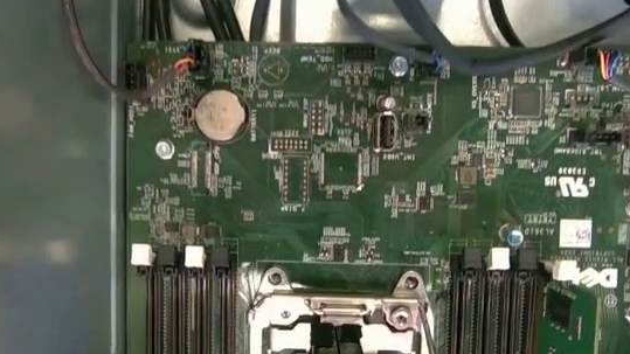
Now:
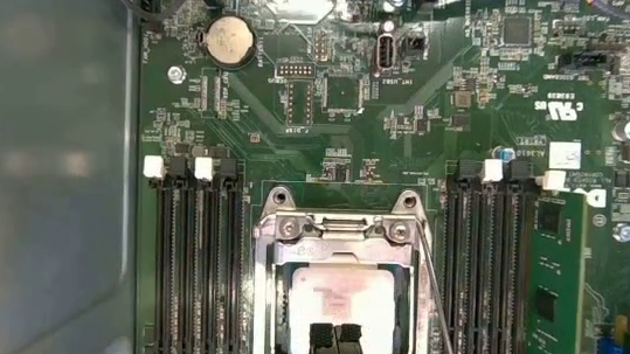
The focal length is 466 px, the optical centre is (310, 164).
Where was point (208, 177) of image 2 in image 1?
[199, 265]
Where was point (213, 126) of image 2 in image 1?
[204, 204]
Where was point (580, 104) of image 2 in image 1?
[592, 180]
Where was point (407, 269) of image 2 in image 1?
out of view
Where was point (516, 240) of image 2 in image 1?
[522, 323]
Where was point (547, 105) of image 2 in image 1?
[557, 181]
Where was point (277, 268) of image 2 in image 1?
out of view
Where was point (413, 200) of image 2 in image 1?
[414, 281]
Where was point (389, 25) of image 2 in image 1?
[390, 101]
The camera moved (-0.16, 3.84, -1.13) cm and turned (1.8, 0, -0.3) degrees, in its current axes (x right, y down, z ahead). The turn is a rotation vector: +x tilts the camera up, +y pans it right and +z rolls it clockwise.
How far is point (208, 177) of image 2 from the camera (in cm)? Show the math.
In image 1: (199, 265)
Lens distortion: small
Corrected for the turn = (199, 265) rotated by (-1.8, 0, 0.3) degrees = (198, 280)
Shift in y = 280 - 177 = 103 px
Pixels from centre = 280 - 164 = 116 px
Depth = (focal length · move down - pixels from centre · move ahead) / shift = (466 · 3.84 - 116 · (-1.13)) / 103 = (1789.44 - (-131.08)) / 103 = 1920.52 / 103 = 18.6 cm
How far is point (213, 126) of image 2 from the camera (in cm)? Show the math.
In image 1: (204, 204)
Lens distortion: small
Corrected for the turn = (204, 204) rotated by (-1.8, 0, 0.3) degrees = (203, 218)
Shift in y = 218 - 126 = 92 px
Pixels from centre = 218 - 164 = 54 px
Depth = (focal length · move down - pixels from centre · move ahead) / shift = (466 · 3.84 - 54 · (-1.13)) / 92 = (1789.44 - (-61.02)) / 92 = 1850.46 / 92 = 20.1 cm
